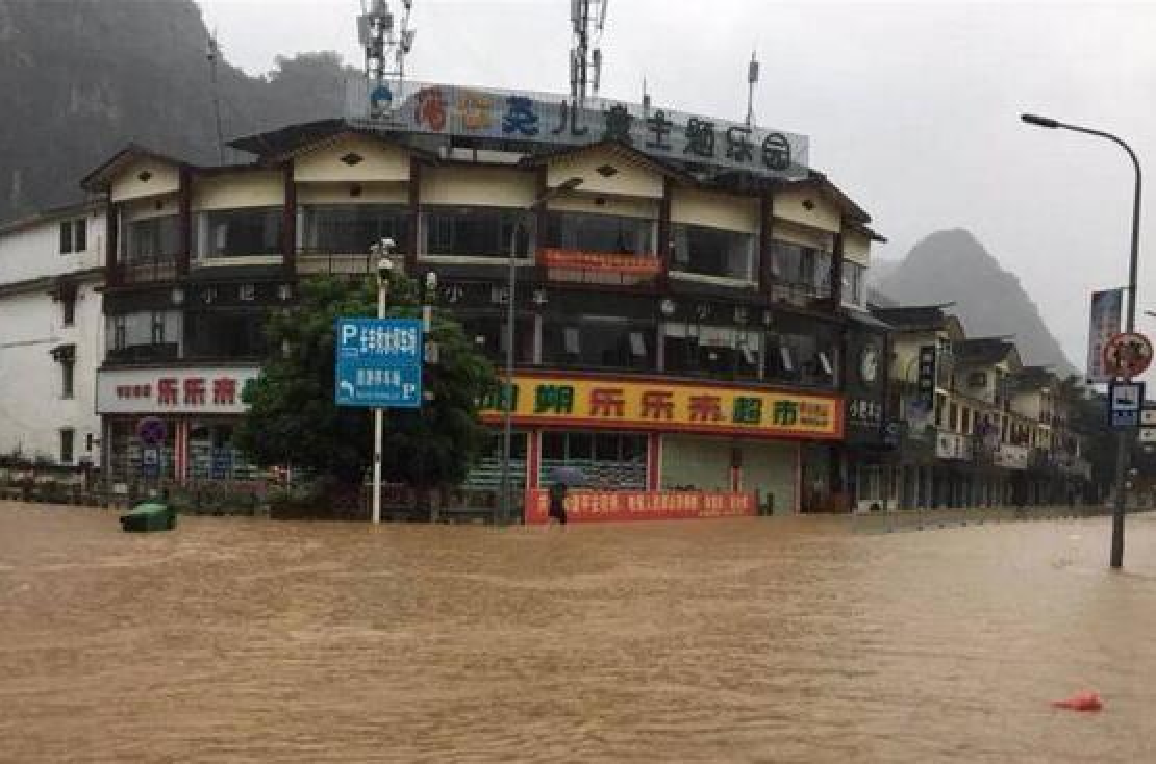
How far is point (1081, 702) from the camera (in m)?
8.297
